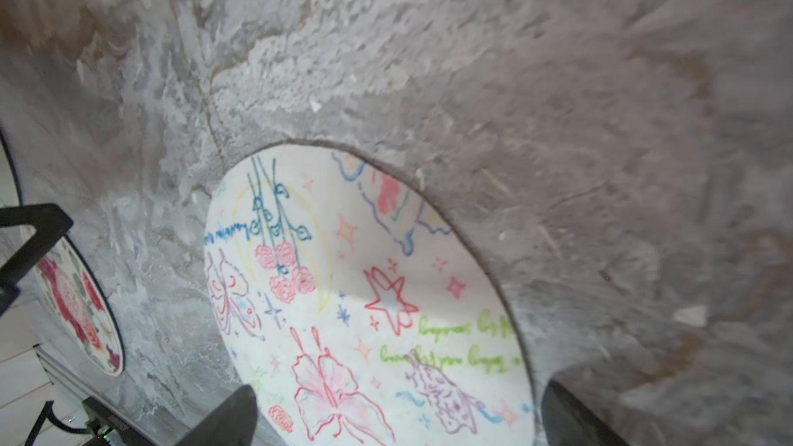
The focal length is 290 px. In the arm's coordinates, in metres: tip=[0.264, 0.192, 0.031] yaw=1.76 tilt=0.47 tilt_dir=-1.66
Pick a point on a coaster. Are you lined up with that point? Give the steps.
Coaster: at (371, 341)
Where the gripper would land: (430, 358)
Gap right in the image ≈ -0.028 m
Gap up in the image ≈ -0.002 m
Image right, in the arm's axes = (cos(yaw), sin(yaw)) = (cos(1.76), sin(1.76)) = (-0.188, 0.982)
Image up, in the arm's axes = (-sin(yaw), cos(yaw)) = (-0.982, -0.188)
Move = gap right × image right + gap up × image up = -0.028 × (-0.188, 0.982) + (-0.002) × (-0.982, -0.188) = (0.007, -0.027) m
New position = tip + move = (0.264, 0.192) + (0.007, -0.027) = (0.271, 0.165) m
Length of the move = √(0.007² + (-0.027)²) = 0.028 m
Lined up (within 0.02 m)? 0.028 ≥ 0.02, so no
